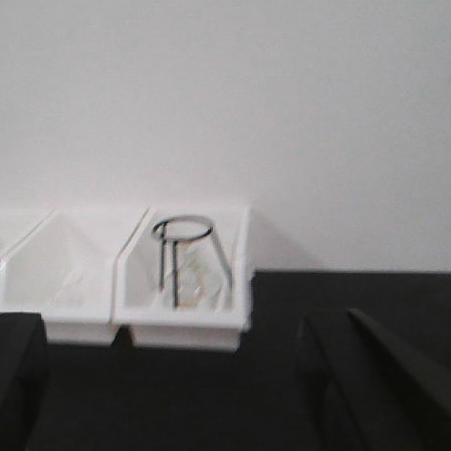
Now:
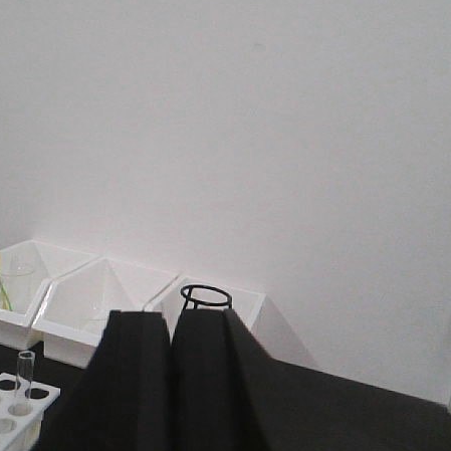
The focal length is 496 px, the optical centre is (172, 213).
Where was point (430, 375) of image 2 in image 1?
[445, 245]
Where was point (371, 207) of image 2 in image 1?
[348, 74]
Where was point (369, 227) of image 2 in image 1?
[350, 99]
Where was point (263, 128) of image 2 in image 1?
[201, 8]
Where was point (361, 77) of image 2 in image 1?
out of view
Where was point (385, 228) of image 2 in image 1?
[369, 95]
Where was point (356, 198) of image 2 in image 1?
[329, 68]
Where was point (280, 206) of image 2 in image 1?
[243, 100]
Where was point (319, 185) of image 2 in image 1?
[283, 63]
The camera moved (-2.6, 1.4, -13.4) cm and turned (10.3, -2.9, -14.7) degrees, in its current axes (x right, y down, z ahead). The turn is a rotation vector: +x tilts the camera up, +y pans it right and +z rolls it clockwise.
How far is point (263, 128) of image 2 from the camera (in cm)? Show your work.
Match in image 1: (201, 8)
Lens distortion: small
Corrected for the turn = (201, 8) rotated by (-10.3, 2.9, 14.7) degrees = (262, 121)
Shift in y = 121 − 128 = -7 px, too small to triangulate
Depth by eye ≈ 84.0 cm
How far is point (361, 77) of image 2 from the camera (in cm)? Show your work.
Match in image 1: out of view, so can't triangulate
Depth by eye ≈ 78.9 cm
